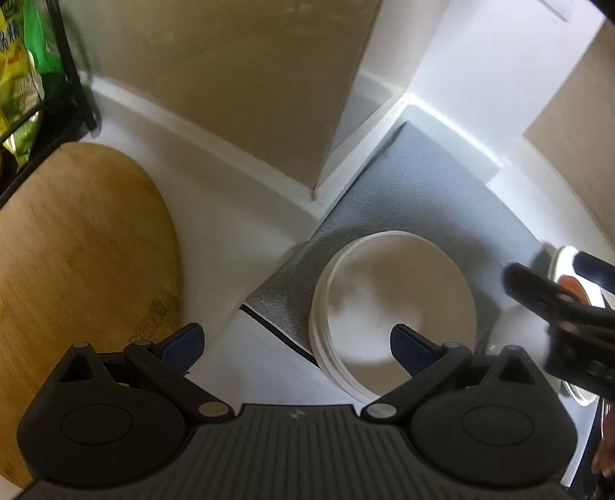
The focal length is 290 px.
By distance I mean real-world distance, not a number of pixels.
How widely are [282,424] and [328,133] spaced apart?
0.430ft

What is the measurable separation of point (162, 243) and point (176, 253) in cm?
1.4

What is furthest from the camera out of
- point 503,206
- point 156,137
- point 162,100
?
point 503,206

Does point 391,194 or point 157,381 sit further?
point 391,194

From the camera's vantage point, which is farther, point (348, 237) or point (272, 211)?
point (348, 237)

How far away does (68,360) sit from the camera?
0.229ft

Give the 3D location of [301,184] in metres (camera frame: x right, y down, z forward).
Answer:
(0.000, -0.048, 0.183)

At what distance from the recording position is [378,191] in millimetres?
243

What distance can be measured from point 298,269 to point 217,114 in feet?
0.41

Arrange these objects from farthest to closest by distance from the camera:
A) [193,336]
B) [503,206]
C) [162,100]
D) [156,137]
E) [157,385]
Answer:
1. [503,206]
2. [156,137]
3. [162,100]
4. [193,336]
5. [157,385]

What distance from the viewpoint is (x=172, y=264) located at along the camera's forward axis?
0.19 m

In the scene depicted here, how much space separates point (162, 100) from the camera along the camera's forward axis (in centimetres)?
18.3

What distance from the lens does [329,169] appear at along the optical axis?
0.593ft

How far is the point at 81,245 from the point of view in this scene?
0.18 m

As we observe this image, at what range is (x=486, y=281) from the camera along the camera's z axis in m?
0.24

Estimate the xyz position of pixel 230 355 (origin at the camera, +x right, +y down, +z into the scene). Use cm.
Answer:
(-4.7, 6.6, 18.3)

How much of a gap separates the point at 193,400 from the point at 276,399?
0.13 metres

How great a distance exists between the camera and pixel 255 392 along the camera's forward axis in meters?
0.17

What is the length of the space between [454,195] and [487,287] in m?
0.10

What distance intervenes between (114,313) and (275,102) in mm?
172

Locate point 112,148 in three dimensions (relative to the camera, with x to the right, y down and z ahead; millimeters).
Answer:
(-185, -109, 223)

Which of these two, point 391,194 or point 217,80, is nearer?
point 217,80

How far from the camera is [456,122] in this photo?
0.27 m
